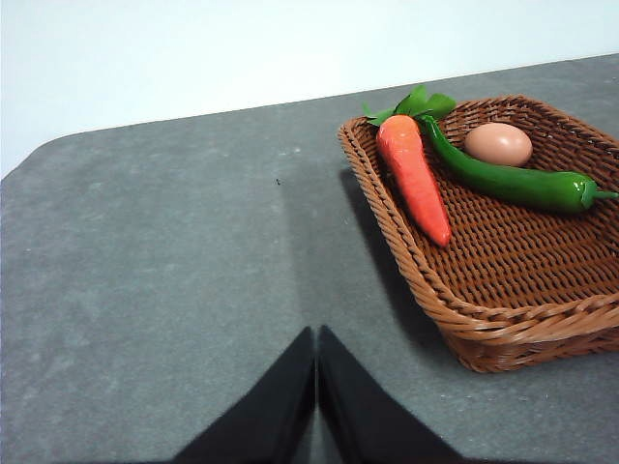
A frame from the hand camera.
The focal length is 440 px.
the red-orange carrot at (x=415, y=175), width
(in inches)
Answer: 1.1in.
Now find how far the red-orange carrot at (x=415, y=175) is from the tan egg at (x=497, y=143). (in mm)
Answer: 96mm.
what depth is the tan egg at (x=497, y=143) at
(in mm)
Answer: 394mm.
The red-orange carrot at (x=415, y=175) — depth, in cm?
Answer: 35.5cm.
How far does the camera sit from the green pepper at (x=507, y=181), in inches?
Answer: 14.1in.
